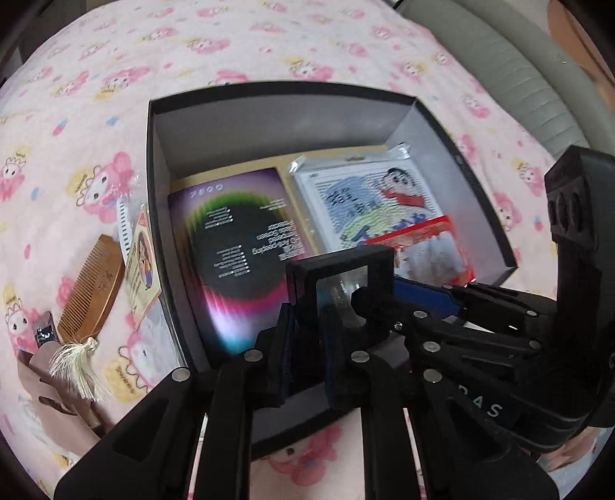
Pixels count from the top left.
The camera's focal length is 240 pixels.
[request] Give the depth of point (228, 299) relative to the camera.
[reply] Approximately 17.3 cm.
[request] What's the range from the camera to the white strip @ (123, 221)?
[reply] Approximately 17.9 cm.
[request] Does the camera see point (226, 82) from a shorter distance than point (130, 127)? Return a boolean.
[reply] False
[request] Point (112, 172) — depth?
[reply] Approximately 18.4 cm.
[request] Can you tell how much farther the camera is from point (310, 125) than from point (168, 189)?
[reply] Approximately 3.8 cm.
[request] I want to know how far point (390, 110) is from the camera.
[reply] Approximately 22.9 cm.
[request] I want to know how far the white strip @ (123, 221) is from point (390, 110).
[reply] Approximately 31.5 cm.
